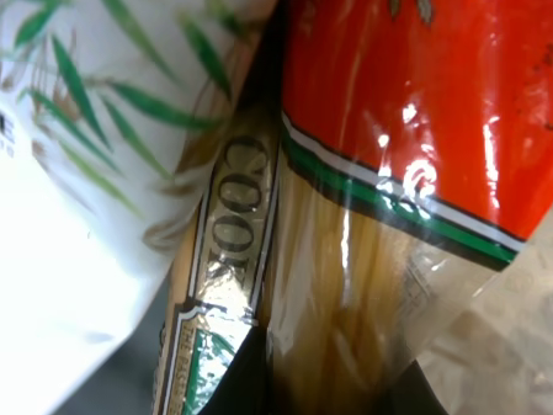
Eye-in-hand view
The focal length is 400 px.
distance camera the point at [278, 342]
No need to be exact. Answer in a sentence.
The depth is 75 mm.
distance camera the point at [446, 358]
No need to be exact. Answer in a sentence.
The depth is 135 mm.
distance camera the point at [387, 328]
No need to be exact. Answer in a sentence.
The depth is 64 mm.
